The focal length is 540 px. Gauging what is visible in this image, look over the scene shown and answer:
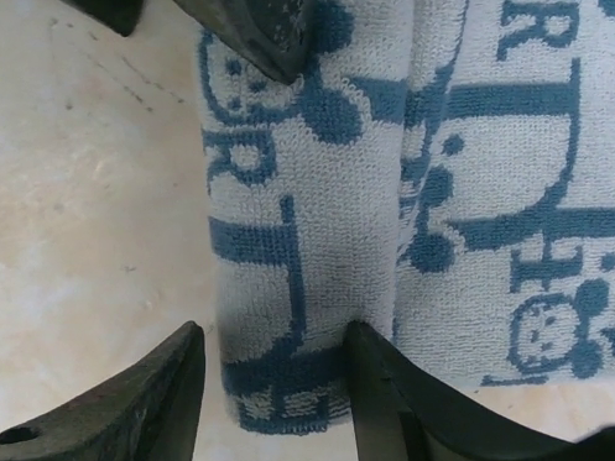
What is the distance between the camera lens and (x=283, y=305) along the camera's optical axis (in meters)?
0.135

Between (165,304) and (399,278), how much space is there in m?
0.070

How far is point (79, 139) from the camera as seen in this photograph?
0.479 ft

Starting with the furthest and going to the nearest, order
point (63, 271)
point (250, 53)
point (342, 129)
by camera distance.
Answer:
point (63, 271), point (342, 129), point (250, 53)

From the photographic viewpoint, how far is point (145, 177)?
0.152 m

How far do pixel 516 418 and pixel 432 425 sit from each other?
0.142 m

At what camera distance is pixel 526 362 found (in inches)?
6.68

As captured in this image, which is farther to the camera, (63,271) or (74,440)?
(63,271)

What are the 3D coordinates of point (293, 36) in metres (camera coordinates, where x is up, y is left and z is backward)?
(0.039, 0.003, -0.111)

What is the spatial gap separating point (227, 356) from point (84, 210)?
0.058 meters

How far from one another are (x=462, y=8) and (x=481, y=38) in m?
0.011

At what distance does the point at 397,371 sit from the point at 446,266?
6.5 cm

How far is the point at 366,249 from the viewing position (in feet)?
0.454

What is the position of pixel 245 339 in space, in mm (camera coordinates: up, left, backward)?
(-28, 16, -136)

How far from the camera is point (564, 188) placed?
16.4 centimetres

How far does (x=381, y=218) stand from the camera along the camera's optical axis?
0.139m

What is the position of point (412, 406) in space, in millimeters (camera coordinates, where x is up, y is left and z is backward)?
(-28, -17, -86)

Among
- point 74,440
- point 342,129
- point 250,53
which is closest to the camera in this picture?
point 74,440

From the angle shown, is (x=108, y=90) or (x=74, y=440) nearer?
(x=74, y=440)

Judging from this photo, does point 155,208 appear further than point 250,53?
Yes

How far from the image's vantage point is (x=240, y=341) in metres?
0.137

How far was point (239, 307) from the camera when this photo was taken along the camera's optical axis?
0.442ft

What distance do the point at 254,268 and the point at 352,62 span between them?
0.176ft
